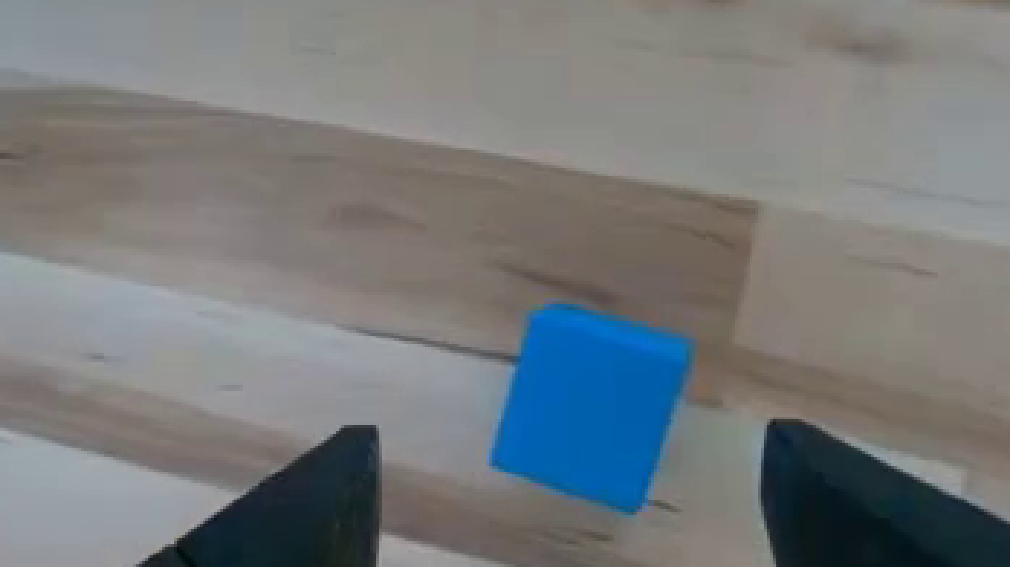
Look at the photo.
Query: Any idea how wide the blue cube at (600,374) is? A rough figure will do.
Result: 1 in
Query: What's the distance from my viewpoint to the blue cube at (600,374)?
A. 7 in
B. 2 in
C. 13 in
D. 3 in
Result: A.
